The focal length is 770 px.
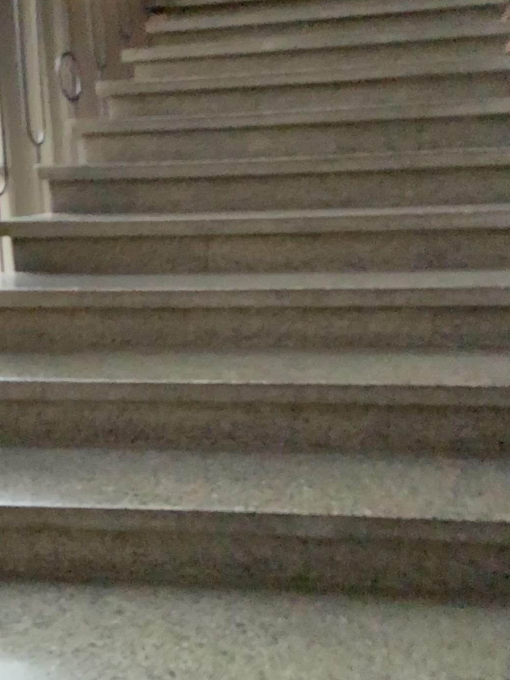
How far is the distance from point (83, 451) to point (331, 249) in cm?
95

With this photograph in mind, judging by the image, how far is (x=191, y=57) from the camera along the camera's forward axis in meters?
3.39

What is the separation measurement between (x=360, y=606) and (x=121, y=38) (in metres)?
3.02

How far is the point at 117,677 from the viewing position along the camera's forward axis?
1.17m

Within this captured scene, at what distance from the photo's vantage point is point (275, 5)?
150 inches

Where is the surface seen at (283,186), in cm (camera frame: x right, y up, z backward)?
(9, 49, -247)

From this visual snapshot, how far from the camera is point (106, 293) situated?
2.01 m

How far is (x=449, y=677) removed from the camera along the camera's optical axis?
3.81 feet

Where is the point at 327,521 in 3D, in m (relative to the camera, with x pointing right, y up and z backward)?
(0.13, -0.33, -1.39)

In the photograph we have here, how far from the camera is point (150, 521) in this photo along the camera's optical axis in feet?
4.69

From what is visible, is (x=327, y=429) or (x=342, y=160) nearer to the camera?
(x=327, y=429)

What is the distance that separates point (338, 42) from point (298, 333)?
6.38 ft

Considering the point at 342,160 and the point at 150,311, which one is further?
the point at 342,160

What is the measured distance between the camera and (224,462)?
1.60m

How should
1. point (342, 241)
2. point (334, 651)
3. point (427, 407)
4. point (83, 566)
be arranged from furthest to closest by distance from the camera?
point (342, 241), point (427, 407), point (83, 566), point (334, 651)

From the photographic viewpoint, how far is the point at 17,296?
2024 millimetres

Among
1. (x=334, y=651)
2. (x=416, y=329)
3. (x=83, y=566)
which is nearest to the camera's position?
(x=334, y=651)

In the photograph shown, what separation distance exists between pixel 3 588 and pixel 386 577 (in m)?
0.72

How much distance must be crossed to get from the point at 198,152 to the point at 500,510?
1722 mm

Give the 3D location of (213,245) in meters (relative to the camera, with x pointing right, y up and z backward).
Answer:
(-0.12, 0.28, -2.27)

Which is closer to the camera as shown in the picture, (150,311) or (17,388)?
(17,388)

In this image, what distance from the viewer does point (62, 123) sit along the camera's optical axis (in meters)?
2.74

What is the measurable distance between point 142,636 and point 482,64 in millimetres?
2567
